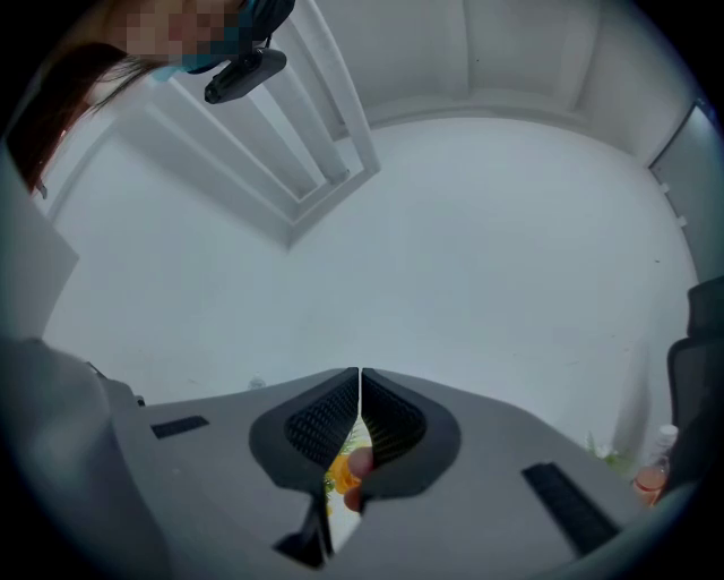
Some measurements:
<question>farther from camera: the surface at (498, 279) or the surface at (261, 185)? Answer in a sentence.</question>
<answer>Between the surface at (498, 279) and the surface at (261, 185), the one lying at greater depth is the surface at (261, 185).</answer>
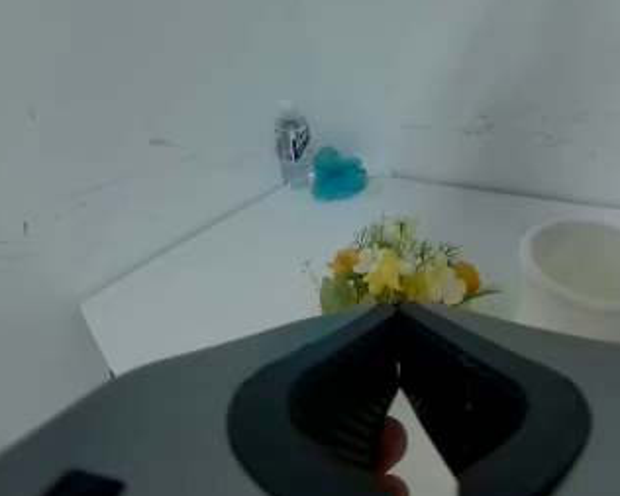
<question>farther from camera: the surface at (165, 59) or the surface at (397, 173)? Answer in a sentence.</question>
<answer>Between the surface at (165, 59) and the surface at (397, 173), the one lying at greater depth is the surface at (397, 173).</answer>
